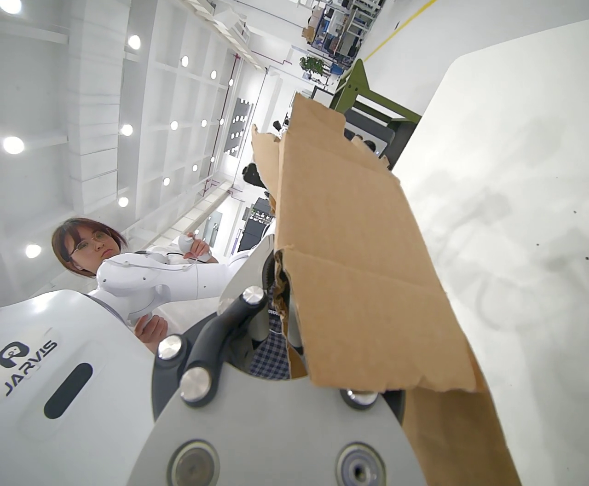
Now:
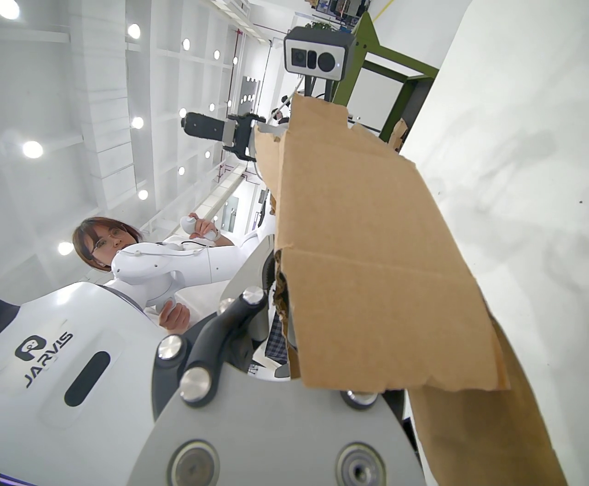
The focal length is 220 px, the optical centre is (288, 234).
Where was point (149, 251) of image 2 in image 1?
[138, 263]
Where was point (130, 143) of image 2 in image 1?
[116, 149]
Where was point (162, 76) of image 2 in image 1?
[158, 88]
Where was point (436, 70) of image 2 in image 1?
[419, 116]
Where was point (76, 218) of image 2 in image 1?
[49, 219]
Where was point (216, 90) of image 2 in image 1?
[210, 107]
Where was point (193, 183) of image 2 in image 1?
[177, 194]
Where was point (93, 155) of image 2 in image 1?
[76, 157]
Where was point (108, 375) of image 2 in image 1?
[90, 388]
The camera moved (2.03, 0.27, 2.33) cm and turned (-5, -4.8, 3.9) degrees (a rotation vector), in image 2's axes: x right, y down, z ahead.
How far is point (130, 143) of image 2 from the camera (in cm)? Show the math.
In image 1: (116, 149)
Lens distortion: too large to triangulate
Depth ~ 423.2 cm
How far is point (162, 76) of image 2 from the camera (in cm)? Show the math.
In image 1: (158, 88)
Lens distortion: too large to triangulate
Depth ~ 426.1 cm
